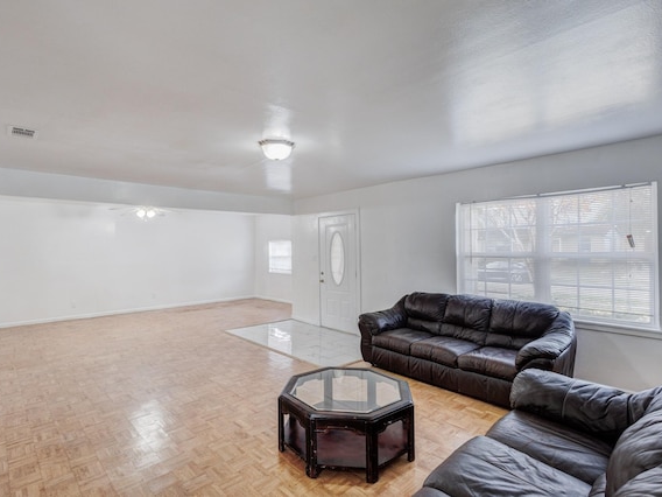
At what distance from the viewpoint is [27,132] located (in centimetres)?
274

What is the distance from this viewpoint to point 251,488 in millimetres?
2111

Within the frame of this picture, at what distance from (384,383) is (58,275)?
23.0 feet

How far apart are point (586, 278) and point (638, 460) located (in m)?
2.87

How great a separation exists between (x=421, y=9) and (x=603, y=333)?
3.58m

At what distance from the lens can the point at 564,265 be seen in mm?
3780

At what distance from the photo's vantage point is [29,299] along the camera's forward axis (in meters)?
6.50

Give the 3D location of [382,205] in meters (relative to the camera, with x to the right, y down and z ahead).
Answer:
(0.78, -0.64, 5.41)

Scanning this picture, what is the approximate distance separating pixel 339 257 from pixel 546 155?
11.0ft

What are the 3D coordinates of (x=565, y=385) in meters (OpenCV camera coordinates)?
(1.39, 0.81, 2.16)

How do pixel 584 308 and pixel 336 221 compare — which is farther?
pixel 336 221

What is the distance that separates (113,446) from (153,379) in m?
1.39

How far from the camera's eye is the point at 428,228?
4.84 meters

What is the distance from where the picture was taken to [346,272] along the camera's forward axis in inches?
237

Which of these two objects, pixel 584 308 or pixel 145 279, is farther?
pixel 145 279

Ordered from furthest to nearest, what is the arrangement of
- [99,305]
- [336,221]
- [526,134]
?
[99,305] → [336,221] → [526,134]

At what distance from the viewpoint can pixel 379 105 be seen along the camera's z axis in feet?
7.78

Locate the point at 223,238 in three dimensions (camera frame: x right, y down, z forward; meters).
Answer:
(-2.90, -0.27, 9.43)

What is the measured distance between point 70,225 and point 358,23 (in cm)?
761

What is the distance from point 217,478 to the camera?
220cm

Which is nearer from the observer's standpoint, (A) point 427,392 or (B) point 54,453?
(B) point 54,453

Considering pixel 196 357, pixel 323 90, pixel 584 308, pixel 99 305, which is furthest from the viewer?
pixel 99 305

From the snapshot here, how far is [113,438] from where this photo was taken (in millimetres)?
2655
